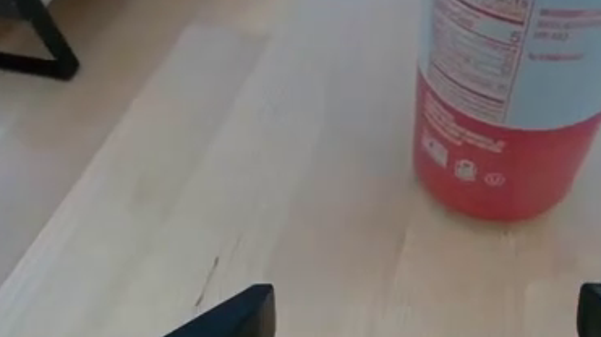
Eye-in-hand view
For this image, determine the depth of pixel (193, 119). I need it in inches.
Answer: 9.9 in
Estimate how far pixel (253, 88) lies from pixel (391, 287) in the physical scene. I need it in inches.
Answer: 4.8 in
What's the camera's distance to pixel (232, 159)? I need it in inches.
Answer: 9.1 in
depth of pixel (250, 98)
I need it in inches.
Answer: 10.1 in
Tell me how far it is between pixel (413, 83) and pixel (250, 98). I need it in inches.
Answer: 3.1 in
